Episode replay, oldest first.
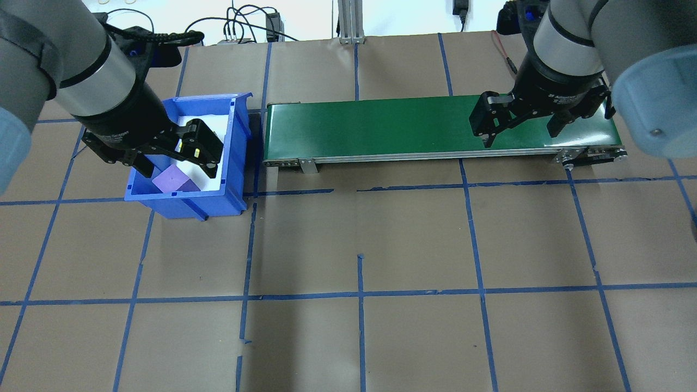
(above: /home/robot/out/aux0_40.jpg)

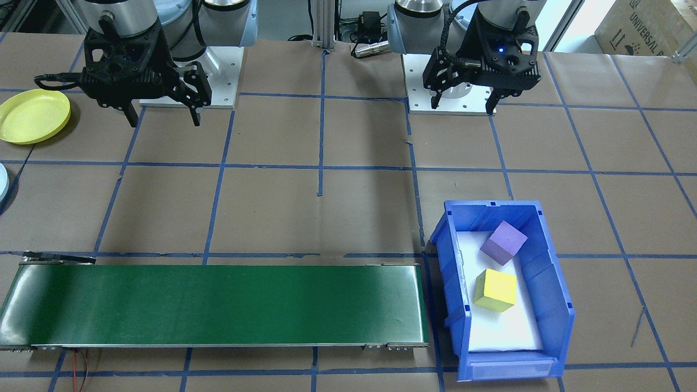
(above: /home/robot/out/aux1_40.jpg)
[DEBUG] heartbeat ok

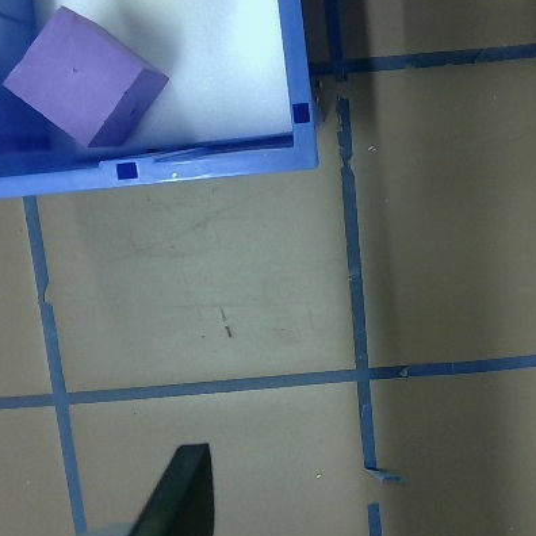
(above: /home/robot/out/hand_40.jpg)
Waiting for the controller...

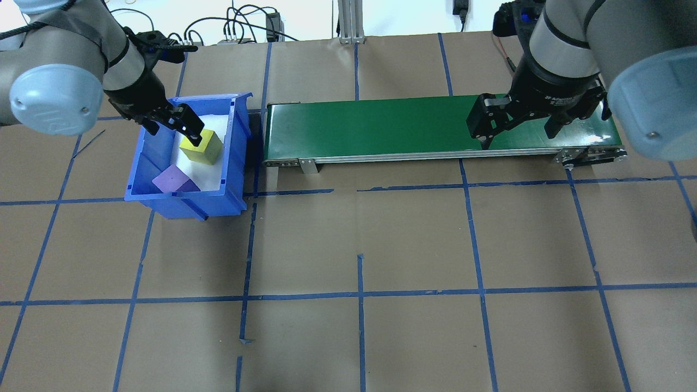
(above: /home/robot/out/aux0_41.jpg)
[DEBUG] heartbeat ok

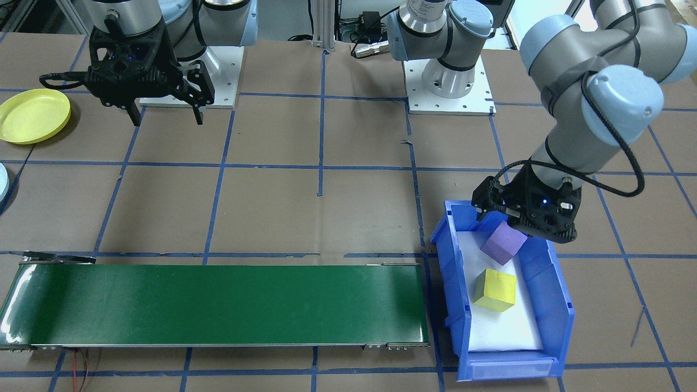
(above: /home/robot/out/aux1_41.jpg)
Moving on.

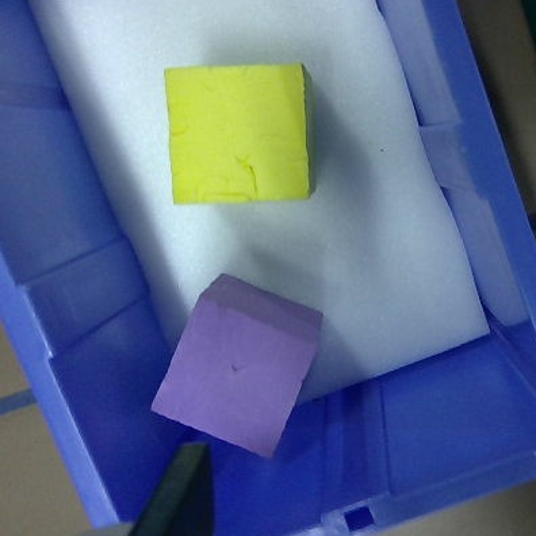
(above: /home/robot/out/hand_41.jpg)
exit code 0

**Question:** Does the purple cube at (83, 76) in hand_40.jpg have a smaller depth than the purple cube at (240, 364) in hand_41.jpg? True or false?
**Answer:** False.

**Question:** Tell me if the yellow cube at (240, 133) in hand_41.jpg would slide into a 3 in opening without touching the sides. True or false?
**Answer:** True.

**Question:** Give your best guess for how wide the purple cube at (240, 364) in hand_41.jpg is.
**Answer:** ~2 in.

